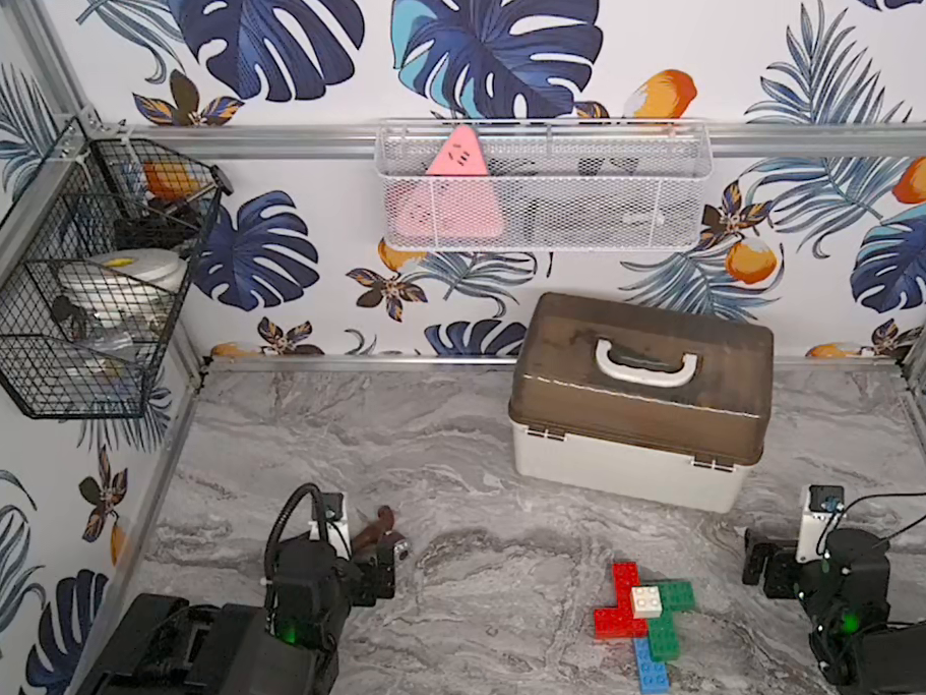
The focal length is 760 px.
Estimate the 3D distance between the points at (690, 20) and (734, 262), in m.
0.364
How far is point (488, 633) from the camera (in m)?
0.948
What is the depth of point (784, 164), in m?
1.000
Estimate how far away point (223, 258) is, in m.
1.122
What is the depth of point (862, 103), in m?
0.933
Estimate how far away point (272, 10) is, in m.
0.845
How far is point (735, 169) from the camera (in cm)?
99.9
